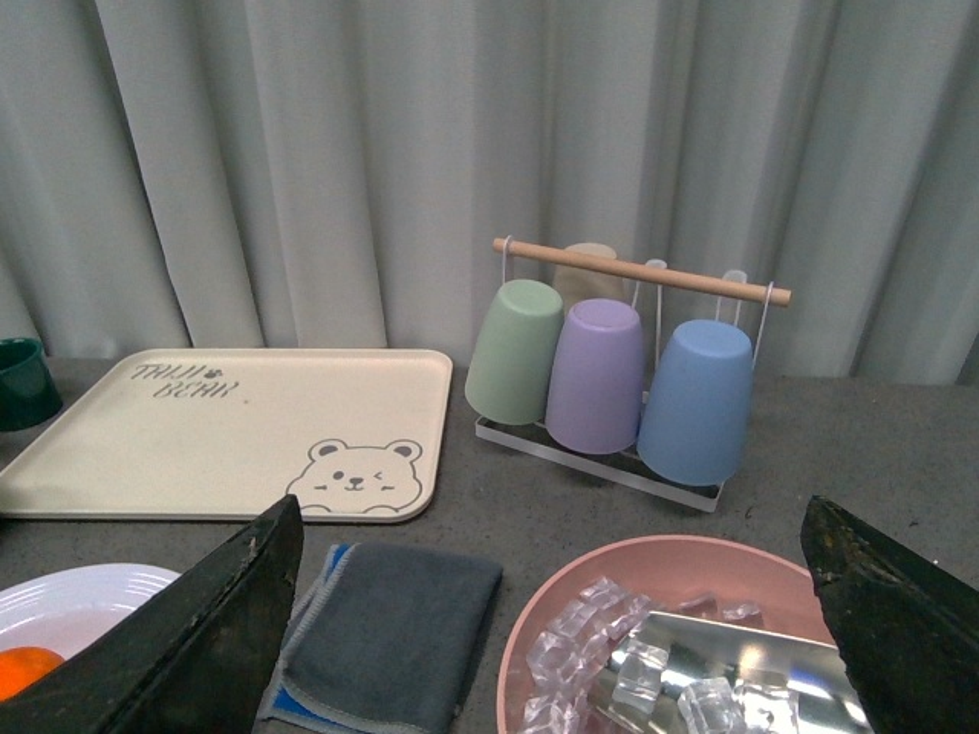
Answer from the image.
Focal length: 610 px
(1) Pulling the pink ice bowl seen at column 673, row 644 toward the side edge of the photo it's closest to: right or left?
(a) right (b) left
Solution: (a) right
(2) When the orange seen at column 23, row 670 is dragged toward the photo's centre, which side of it leads, right or left?
(a) right (b) left
Solution: (a) right
